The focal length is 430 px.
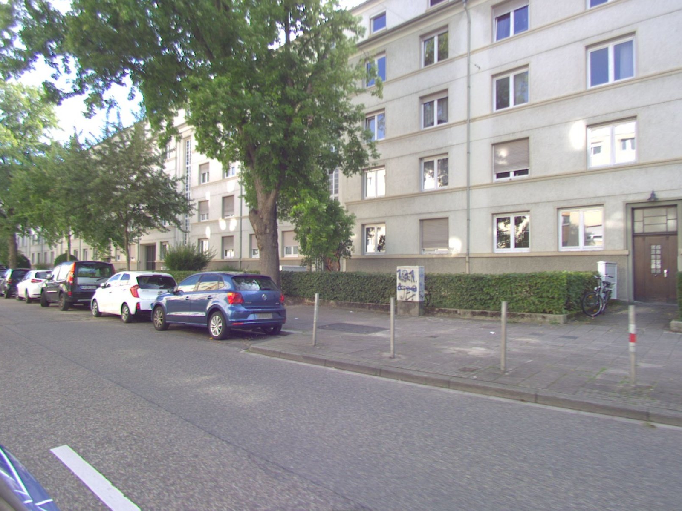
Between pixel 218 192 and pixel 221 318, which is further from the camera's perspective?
pixel 218 192

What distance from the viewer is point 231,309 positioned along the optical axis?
8733 mm

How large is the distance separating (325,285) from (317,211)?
2541 mm

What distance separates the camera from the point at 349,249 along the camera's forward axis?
78.2 ft

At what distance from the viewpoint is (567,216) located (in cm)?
1655

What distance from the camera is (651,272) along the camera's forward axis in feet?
48.8

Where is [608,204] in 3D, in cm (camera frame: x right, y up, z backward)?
(982, 182, -1549)

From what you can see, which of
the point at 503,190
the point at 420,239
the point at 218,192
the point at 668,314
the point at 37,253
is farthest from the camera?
the point at 37,253

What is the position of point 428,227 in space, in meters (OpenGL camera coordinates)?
(4.28, 1.34, -20.72)

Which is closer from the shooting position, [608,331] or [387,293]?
[608,331]

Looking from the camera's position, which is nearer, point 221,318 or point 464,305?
point 221,318

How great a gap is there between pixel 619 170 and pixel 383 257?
10972mm

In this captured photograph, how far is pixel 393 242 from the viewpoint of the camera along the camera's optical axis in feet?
72.0

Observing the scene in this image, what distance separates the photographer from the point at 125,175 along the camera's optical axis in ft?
72.6

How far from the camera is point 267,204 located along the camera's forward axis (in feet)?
49.9

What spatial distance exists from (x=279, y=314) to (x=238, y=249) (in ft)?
73.7

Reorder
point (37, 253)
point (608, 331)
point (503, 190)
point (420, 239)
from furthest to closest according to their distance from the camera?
point (37, 253)
point (420, 239)
point (503, 190)
point (608, 331)

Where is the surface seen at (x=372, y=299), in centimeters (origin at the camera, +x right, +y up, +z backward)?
(106, -144, -1409)

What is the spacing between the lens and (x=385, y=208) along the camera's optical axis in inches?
874

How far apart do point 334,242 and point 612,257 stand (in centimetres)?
1027

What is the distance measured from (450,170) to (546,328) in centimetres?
1194

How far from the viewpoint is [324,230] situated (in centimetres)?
1587

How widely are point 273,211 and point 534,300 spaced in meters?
9.08
